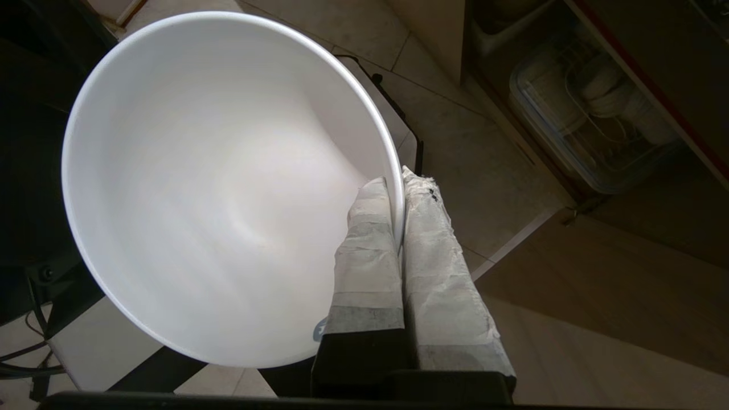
- camera to the point at (695, 320) distance pls
- 34.7 cm.
- Can you tell how far the point at (192, 263) is from the camera?
- 15.6 cm.
- Depth to the point at (695, 351), please.
- 32.2 cm.
- How far from the camera would you say the point at (320, 232) is?
- 16.2 cm.
- What is the Euclidean distance between the point at (435, 63) and the point at (192, 263)?
- 97.3 cm.
- What distance separates the point at (435, 63) from the camera?
- 99.5 cm.
- Report the depth value at the point at (576, 46).
- 67.2 cm.
- Please tell me the depth of the point at (184, 327) as seen from the camera.
- 13.9 cm.
